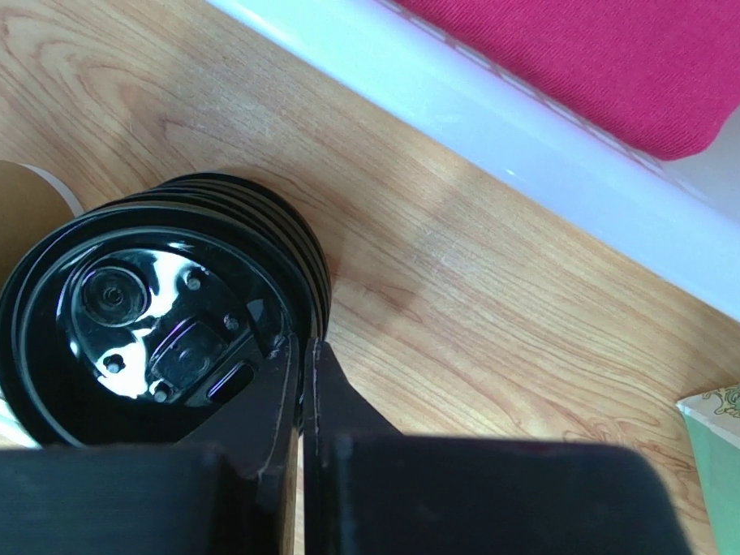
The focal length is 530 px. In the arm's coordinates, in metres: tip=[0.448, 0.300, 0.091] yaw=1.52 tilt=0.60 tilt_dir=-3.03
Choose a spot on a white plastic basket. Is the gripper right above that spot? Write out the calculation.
White plastic basket: at (712, 216)
Spot straight below the gripper: (312, 306)
Error right in the image ≈ 0.080 m
Error up in the image ≈ 0.044 m
Image right, in the arm's axes = (cos(yaw), sin(yaw)) = (cos(1.52), sin(1.52)) = (0.051, 0.999)
Image up, in the arm's axes = (-sin(yaw), cos(yaw)) = (-0.999, 0.051)
Move = error right * image right + error up * image up = 0.080 * (0.051, 0.999) + 0.044 * (-0.999, 0.051) = (-0.040, 0.082) m
Goal = tip + move = (0.448, 0.300) + (-0.040, 0.082) = (0.408, 0.382) m
Distance to move = sqrt((-0.040)^2 + 0.082^2) = 0.091 m
Lined up (within 0.02 m)? 0.091 >= 0.02, so no
